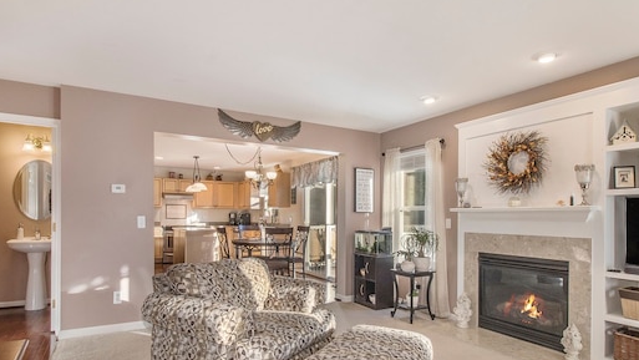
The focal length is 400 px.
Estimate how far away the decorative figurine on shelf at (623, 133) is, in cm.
318.0
